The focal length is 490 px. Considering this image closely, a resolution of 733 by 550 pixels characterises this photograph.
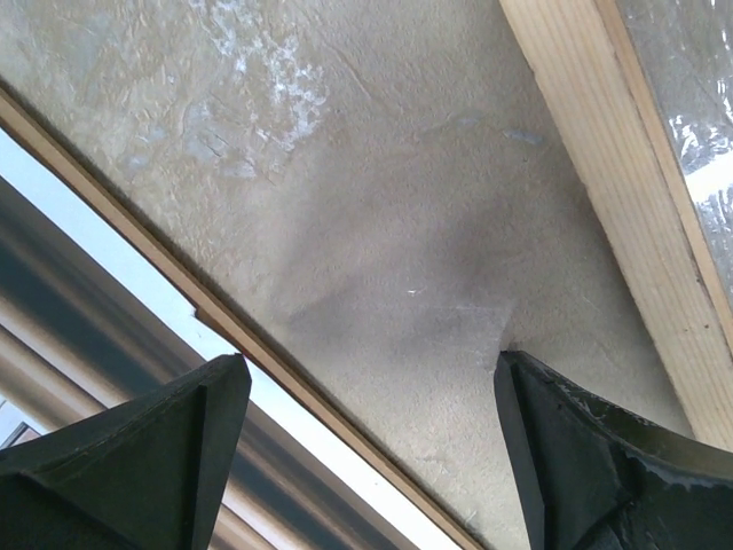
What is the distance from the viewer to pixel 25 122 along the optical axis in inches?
6.01

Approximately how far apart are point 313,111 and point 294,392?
0.096 m

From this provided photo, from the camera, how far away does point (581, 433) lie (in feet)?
0.284

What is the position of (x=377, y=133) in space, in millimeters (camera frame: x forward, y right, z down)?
(127, 3, -36)

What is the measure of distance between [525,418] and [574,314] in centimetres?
3.3

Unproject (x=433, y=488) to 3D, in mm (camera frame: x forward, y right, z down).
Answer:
(184, 26, 81)

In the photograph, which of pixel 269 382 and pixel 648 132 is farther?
pixel 269 382

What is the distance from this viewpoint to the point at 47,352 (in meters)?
0.200

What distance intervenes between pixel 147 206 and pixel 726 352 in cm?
17.6

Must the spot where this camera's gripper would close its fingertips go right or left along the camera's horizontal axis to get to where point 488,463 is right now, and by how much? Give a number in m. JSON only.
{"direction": "right", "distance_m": 0.041}

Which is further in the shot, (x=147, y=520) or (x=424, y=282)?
(x=424, y=282)

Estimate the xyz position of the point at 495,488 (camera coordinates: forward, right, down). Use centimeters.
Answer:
(17.5, 4.7, 7.8)

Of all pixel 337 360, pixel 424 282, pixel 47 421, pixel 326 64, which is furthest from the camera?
pixel 47 421

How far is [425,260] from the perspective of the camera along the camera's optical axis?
5.53 inches

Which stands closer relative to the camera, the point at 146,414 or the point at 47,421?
the point at 146,414

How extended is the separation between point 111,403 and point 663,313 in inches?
8.03

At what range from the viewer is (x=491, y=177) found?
0.124 m

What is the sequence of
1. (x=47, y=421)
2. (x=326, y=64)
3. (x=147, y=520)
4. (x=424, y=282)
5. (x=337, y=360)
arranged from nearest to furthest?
(x=147, y=520) → (x=326, y=64) → (x=424, y=282) → (x=337, y=360) → (x=47, y=421)

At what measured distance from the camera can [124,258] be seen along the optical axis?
0.165 m

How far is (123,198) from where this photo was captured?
0.527 ft

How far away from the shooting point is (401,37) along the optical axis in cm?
11.5

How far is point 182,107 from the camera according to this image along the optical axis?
140 millimetres

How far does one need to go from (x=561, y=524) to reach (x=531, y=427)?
0.084ft

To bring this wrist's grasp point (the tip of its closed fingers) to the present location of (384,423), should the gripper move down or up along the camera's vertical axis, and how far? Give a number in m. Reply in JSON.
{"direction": "down", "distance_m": 0.026}

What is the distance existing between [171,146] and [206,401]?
75 mm

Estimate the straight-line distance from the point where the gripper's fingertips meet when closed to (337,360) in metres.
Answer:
0.022

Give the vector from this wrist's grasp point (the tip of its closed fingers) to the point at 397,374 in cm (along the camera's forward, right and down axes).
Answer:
(1.4, 0.8, 0.6)
